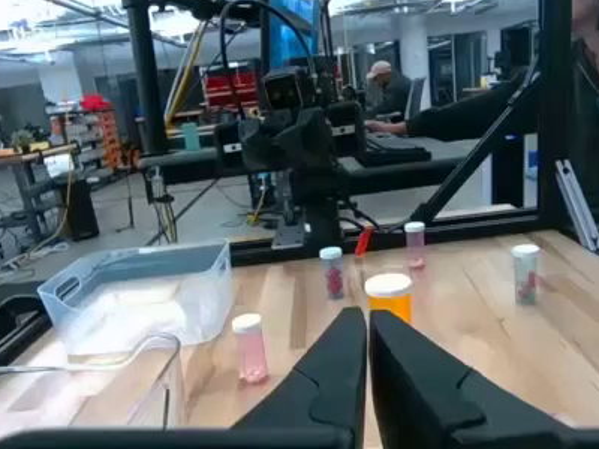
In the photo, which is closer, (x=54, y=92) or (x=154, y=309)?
(x=154, y=309)

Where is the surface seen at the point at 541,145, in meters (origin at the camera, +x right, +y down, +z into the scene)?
(0.346, -0.112, 0.678)

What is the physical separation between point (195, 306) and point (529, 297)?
31.5cm

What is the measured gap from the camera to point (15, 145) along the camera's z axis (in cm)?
362.0

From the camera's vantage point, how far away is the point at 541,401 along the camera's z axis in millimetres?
302

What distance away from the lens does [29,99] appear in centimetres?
378.9

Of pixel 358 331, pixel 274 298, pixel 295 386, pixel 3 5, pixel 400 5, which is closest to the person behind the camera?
pixel 295 386

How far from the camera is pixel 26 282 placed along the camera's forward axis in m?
2.62

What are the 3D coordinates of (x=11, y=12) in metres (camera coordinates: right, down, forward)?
(-2.064, -1.518, 3.618)

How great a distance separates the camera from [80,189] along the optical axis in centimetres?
346.3

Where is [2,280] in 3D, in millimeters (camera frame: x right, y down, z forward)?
(-1614, 308, 2691)

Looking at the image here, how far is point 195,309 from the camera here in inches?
18.80

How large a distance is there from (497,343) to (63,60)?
4.14 meters

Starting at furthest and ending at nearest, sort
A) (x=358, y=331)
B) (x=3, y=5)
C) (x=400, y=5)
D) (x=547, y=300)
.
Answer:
(x=3, y=5)
(x=400, y=5)
(x=547, y=300)
(x=358, y=331)

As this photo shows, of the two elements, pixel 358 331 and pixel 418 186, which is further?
pixel 418 186

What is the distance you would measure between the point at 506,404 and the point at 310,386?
0.087 feet

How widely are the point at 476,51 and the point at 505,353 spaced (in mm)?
3373

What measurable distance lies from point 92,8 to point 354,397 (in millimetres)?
4197

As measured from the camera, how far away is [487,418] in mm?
58

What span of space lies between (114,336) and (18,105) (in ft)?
12.98

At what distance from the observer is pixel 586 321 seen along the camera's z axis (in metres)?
0.37

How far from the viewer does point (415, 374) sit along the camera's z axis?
0.07 metres

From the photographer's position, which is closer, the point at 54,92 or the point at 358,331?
the point at 358,331
